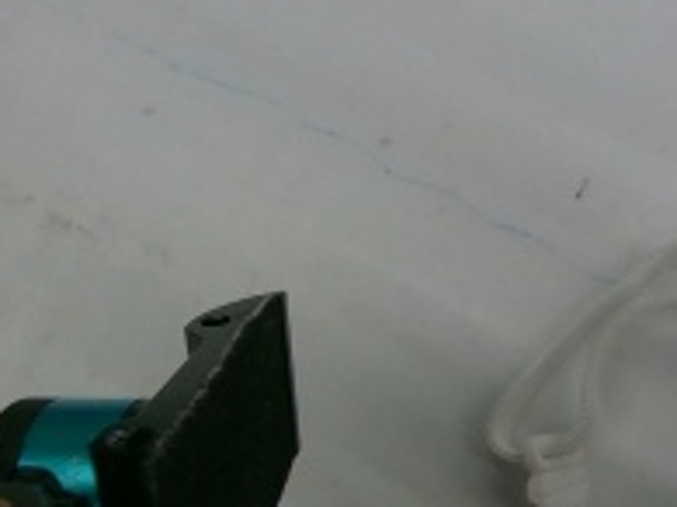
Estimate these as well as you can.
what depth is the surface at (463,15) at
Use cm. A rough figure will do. 15 cm.
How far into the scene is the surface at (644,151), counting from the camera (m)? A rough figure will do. 0.13 m.
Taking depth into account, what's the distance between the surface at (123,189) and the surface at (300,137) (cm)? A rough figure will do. 4 cm.
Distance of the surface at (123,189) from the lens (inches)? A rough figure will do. 6 in.
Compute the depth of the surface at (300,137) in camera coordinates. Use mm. 152 mm.
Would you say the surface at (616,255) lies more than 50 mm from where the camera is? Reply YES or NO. YES.
